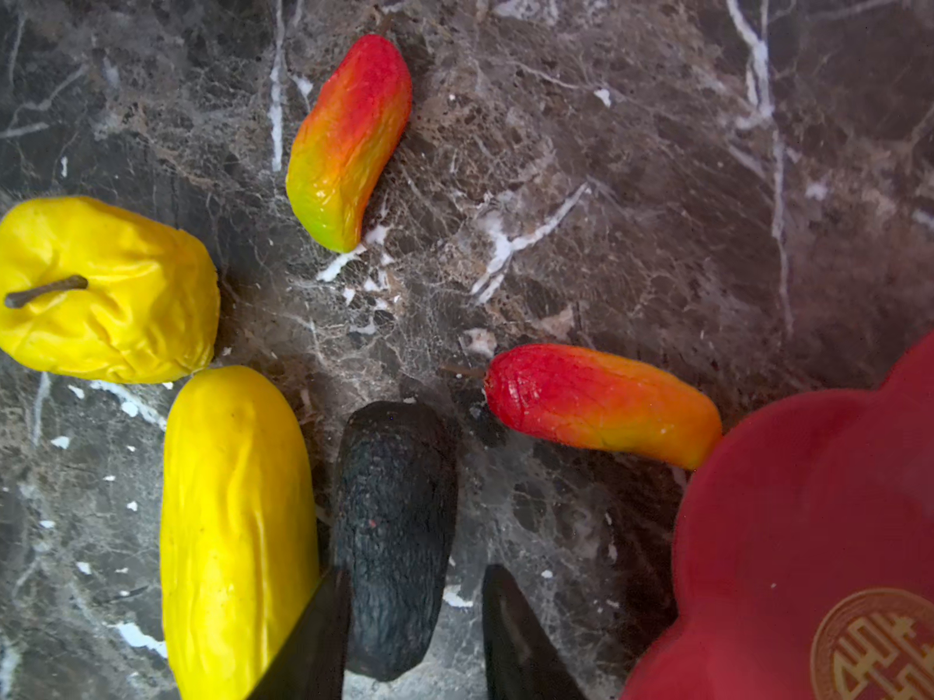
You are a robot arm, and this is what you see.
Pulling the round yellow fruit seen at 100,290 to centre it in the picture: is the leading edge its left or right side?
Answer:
Right.
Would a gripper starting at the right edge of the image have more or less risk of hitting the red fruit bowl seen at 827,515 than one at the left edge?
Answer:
More.
